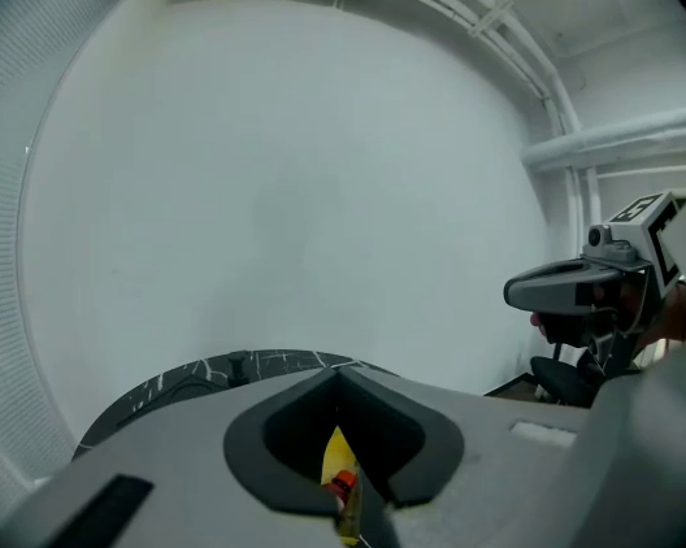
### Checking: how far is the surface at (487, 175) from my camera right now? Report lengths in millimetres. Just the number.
1016

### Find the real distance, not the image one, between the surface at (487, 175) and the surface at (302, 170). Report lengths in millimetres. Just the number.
1166

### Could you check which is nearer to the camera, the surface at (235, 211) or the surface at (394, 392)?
surface at (394, 392)

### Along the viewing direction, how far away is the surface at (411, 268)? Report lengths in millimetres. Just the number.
875

